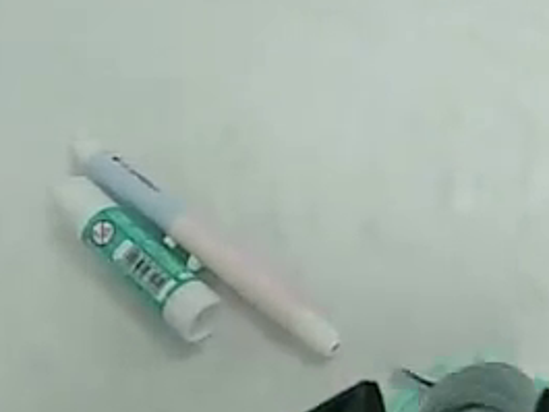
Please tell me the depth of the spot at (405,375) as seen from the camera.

12.2 inches

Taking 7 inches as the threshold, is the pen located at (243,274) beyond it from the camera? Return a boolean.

true

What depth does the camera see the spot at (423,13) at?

13.1 inches

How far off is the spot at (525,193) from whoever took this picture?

12.1 inches

